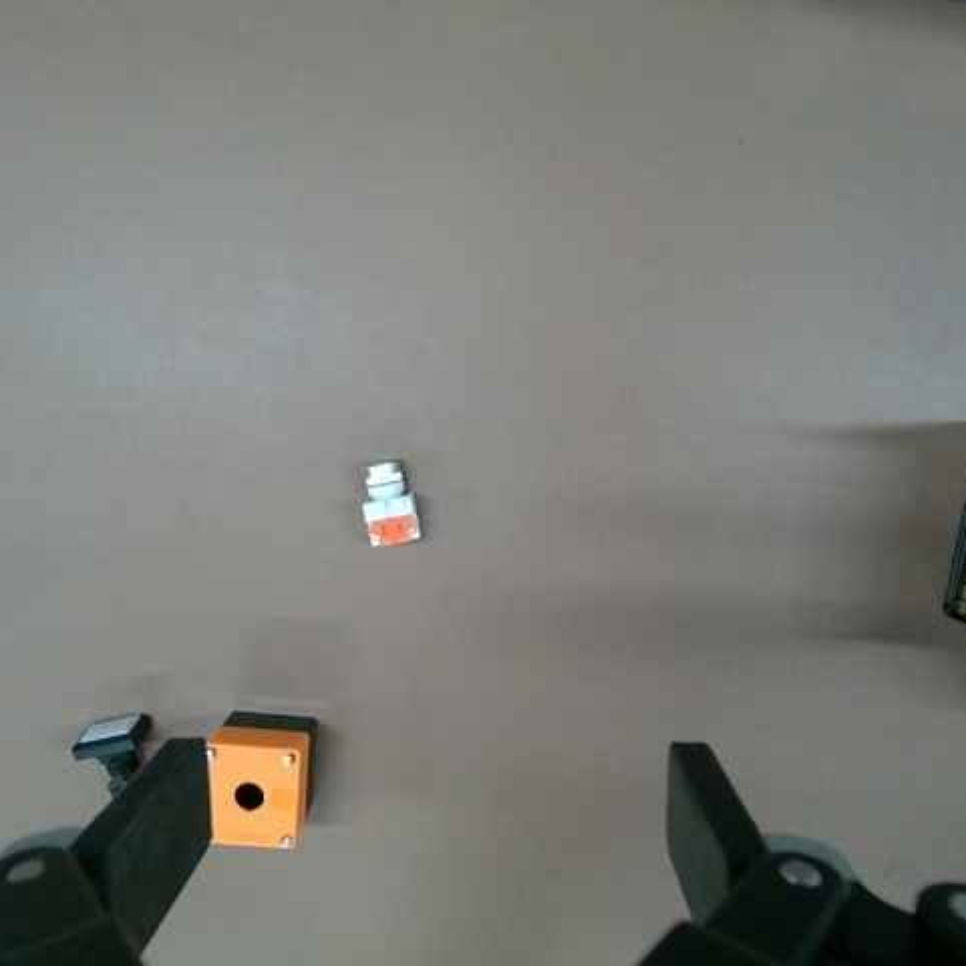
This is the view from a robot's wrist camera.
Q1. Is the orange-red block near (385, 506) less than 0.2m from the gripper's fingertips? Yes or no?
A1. No

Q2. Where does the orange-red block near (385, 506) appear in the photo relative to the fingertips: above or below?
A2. Above

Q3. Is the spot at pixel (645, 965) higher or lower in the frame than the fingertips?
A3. Lower

